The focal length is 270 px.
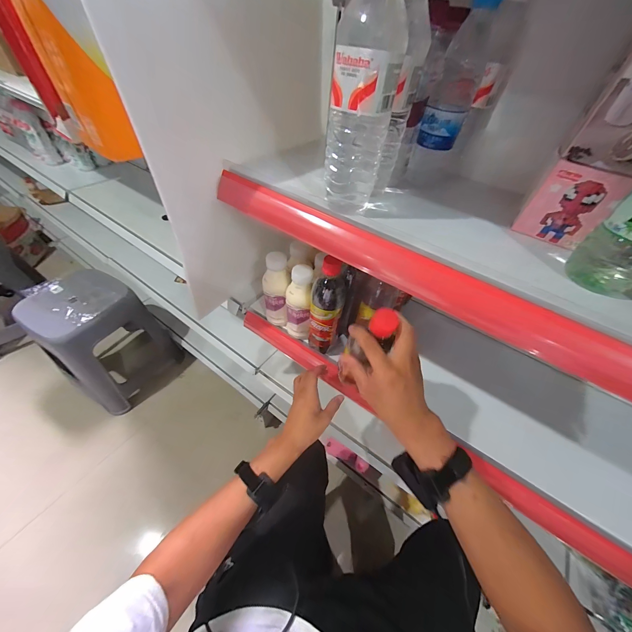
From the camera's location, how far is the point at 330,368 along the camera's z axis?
58.9 cm

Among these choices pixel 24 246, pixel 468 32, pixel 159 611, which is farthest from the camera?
pixel 24 246

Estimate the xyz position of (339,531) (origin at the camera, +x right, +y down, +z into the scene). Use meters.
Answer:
(0.084, 0.776, 0.971)

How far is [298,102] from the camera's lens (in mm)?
457

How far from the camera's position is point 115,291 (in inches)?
40.23

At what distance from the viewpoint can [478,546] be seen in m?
0.29

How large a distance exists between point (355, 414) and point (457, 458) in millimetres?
516

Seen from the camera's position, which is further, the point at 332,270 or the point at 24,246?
the point at 24,246

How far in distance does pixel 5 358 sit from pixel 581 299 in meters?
2.04

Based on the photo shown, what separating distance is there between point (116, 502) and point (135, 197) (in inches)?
47.28

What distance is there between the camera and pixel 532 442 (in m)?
0.51

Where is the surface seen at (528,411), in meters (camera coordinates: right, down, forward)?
(0.413, 0.185, 0.524)

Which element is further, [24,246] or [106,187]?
[24,246]

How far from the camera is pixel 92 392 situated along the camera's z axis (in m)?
1.18

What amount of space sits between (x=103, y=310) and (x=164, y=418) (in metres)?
0.53

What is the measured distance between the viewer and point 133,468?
3.620ft

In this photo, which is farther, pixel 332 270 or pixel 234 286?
pixel 234 286

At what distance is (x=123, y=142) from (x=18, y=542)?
4.288ft

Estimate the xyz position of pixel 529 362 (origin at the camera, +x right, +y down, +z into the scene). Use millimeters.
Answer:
(419, 92, 530)

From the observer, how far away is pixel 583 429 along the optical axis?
0.51 meters

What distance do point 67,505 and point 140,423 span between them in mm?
324

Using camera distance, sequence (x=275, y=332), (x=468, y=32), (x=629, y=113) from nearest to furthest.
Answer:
1. (x=629, y=113)
2. (x=468, y=32)
3. (x=275, y=332)

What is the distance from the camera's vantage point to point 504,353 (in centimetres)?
56.9
